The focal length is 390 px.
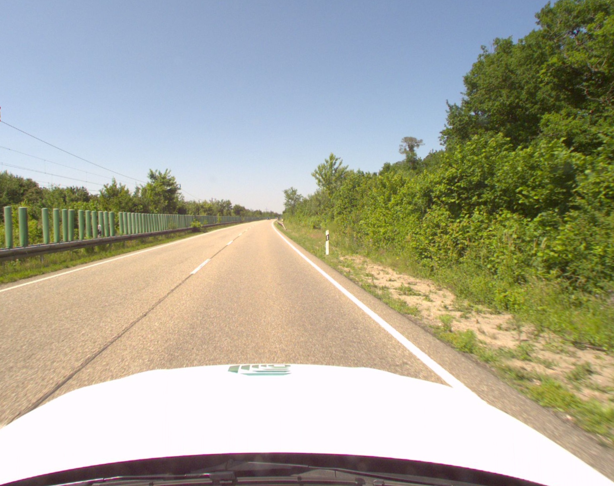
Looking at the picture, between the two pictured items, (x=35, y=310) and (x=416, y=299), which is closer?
(x=35, y=310)

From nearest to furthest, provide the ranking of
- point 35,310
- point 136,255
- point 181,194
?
point 35,310
point 136,255
point 181,194

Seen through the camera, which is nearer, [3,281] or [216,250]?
[3,281]

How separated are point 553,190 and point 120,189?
2896cm

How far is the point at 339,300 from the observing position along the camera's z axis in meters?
7.37

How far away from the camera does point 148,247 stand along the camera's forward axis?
64.1 ft

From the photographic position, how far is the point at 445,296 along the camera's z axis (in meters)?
8.58

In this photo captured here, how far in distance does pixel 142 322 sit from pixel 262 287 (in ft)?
11.1

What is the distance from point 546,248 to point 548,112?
2440cm

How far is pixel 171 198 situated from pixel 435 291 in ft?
118

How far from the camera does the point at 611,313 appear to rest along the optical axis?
18.3 feet

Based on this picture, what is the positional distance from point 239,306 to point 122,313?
191cm

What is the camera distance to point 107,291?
769 cm

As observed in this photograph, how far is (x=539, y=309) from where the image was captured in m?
7.06

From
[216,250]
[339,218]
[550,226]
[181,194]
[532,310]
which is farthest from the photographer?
[181,194]

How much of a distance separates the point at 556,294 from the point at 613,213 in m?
1.56

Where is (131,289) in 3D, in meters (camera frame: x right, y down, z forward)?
(-3.79, 1.00, 7.87)

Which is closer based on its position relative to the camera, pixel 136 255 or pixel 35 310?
pixel 35 310

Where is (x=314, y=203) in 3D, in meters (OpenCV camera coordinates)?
(0.51, -4.07, 40.15)

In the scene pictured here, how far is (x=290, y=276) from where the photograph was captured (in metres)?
10.2

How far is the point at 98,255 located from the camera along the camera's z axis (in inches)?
558

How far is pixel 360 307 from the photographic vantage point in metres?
6.81

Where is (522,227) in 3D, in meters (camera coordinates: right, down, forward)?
(4.75, -0.37, 9.49)
